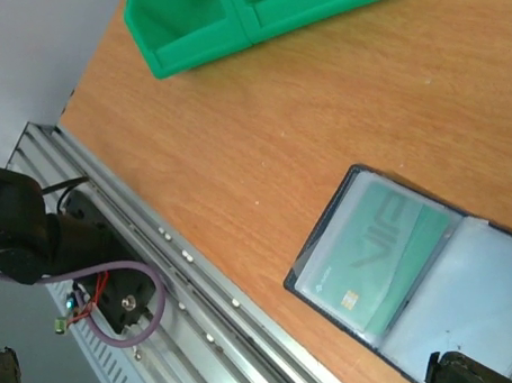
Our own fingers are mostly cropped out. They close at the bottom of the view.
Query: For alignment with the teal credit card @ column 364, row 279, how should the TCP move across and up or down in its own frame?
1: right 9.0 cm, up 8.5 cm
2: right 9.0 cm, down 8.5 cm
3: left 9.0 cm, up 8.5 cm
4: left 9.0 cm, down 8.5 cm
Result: 2
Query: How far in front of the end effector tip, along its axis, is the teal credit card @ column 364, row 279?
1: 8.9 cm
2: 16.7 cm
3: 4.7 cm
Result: 2
